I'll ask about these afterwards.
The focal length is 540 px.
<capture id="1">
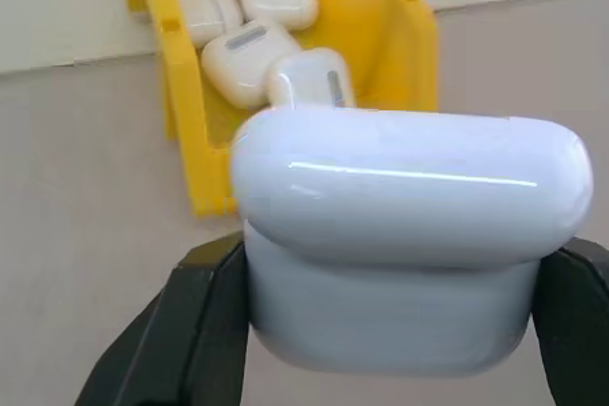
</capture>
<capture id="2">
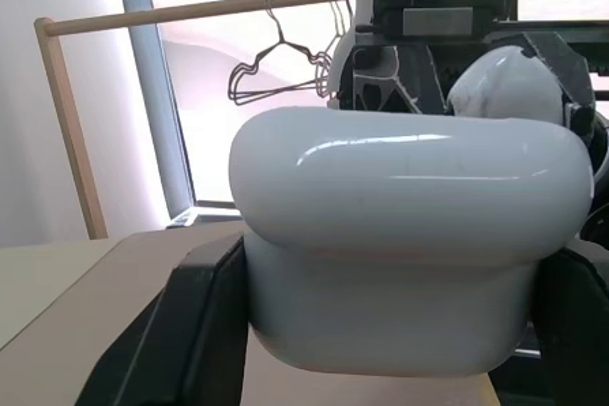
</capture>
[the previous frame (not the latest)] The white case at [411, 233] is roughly 4.6 cm across.
